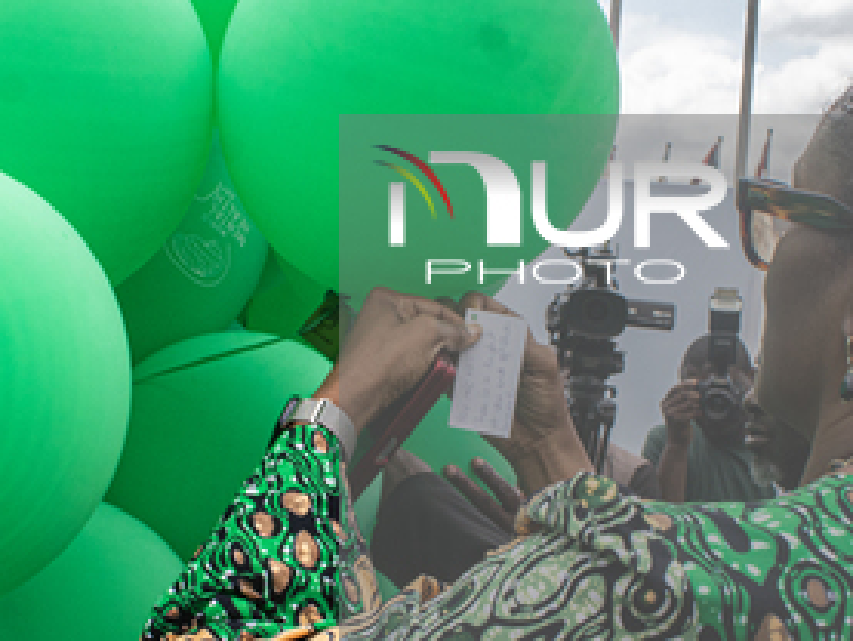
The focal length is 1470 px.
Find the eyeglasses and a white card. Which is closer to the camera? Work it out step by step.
Eyeglasses: at (783, 214), depth: about 92.6 cm
White card: at (488, 374), depth: about 105.5 cm
Depths: 92.6 < 105.5
Answer: eyeglasses
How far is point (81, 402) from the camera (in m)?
1.060
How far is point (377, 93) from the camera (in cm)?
115.1
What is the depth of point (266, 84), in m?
1.196
